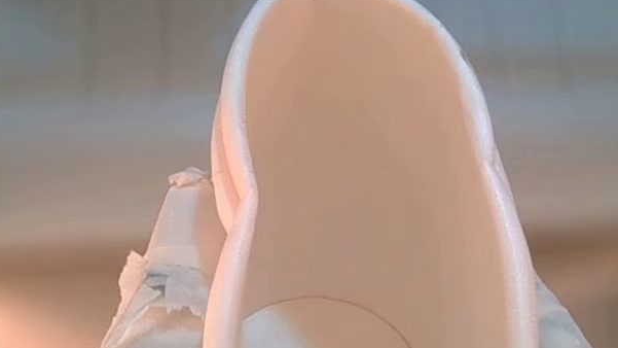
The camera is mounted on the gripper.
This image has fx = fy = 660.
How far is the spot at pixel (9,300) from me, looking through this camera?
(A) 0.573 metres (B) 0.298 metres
(B) 0.298 metres
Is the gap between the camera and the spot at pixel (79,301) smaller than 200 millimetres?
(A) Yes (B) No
(B) No
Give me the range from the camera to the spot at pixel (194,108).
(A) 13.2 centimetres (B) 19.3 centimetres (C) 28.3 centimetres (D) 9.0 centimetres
(C) 28.3 centimetres
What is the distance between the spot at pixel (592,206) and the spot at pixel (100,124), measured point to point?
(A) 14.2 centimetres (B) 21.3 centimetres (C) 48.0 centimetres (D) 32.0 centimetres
(B) 21.3 centimetres
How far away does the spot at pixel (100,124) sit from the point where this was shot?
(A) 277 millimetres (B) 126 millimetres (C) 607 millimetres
(A) 277 millimetres
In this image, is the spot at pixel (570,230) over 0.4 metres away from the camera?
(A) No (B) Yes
(A) No
